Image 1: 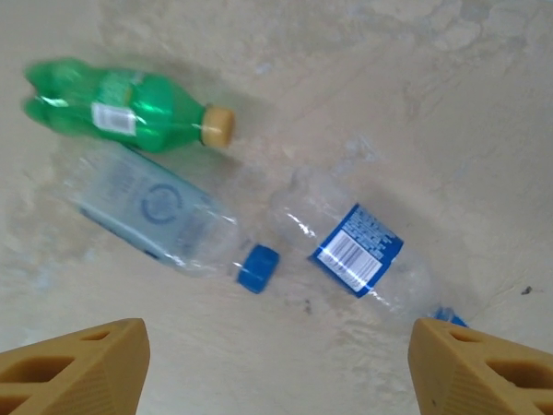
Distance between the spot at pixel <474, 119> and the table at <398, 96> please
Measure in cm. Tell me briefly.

That's roughly 6.4 centimetres.

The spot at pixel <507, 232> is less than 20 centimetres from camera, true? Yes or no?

no

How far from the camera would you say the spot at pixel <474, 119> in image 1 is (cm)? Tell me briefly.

Roughly 29.9 centimetres.

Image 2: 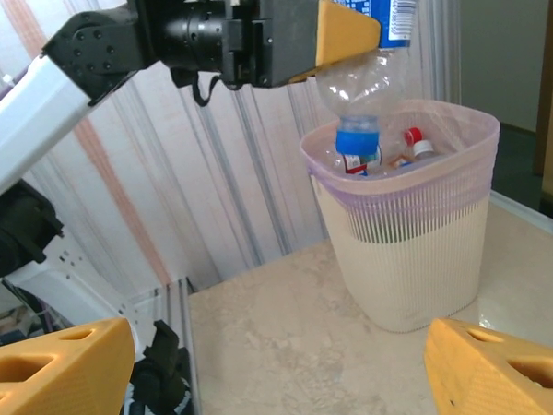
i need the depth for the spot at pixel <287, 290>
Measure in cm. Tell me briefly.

About 74.9 centimetres from the camera.

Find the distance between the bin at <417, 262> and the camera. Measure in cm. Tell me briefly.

Depth: 50.2 centimetres.

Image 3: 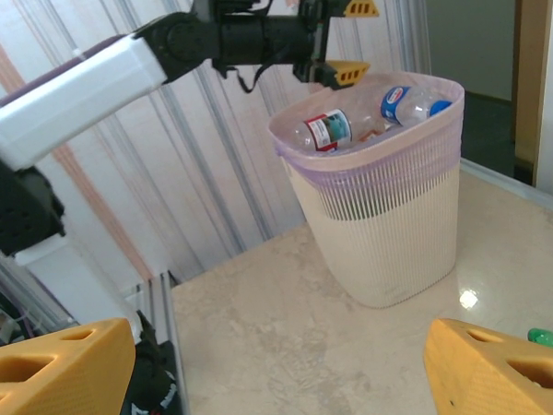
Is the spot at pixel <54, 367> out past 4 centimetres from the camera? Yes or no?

yes

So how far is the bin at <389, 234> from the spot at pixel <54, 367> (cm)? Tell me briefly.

Around 47.2 centimetres, point to point.

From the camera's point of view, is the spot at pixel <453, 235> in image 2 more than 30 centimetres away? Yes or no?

yes

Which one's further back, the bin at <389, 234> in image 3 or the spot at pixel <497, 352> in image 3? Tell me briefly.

the bin at <389, 234> in image 3

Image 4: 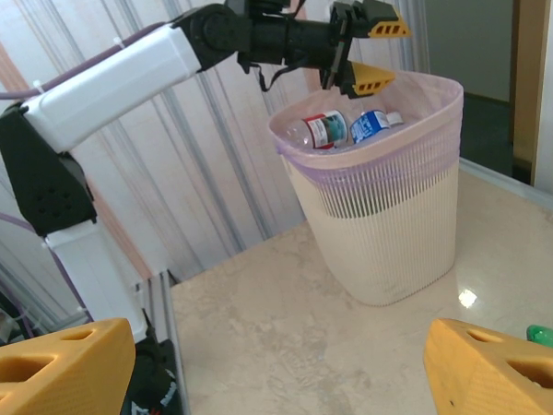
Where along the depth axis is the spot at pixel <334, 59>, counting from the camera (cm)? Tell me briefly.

Looks like 44.9 centimetres.

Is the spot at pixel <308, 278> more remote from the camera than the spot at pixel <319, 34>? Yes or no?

yes

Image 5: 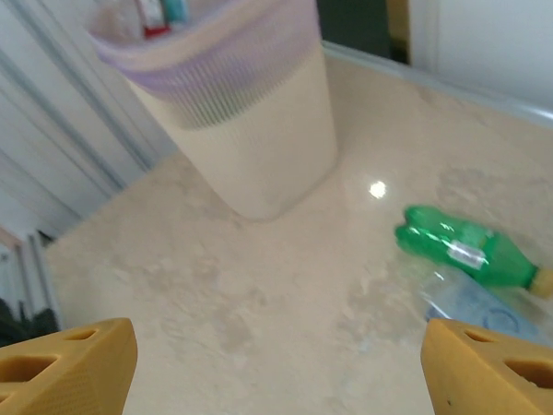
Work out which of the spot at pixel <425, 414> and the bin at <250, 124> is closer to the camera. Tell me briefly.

The spot at pixel <425, 414>, by the look of it.

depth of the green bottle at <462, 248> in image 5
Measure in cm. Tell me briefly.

Close to 37.7 centimetres.

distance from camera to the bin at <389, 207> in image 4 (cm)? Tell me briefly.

Somewhere near 47.6 centimetres.

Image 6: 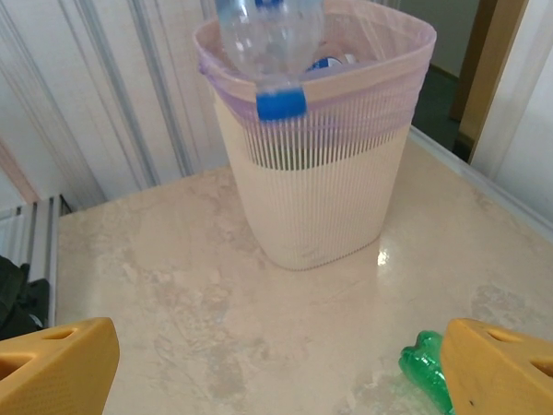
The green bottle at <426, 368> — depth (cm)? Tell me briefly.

Its depth is about 38.1 centimetres.

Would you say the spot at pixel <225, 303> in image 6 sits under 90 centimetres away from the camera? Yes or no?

yes

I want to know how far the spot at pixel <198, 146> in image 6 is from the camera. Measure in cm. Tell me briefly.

Somewhere near 77.8 centimetres.

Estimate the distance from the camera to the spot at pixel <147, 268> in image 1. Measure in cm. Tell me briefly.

Looks like 29.1 centimetres.

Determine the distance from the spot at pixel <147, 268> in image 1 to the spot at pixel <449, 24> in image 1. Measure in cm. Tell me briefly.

Roughly 33.5 centimetres.

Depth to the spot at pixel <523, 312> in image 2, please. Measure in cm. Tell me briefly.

Looks like 56.6 centimetres.

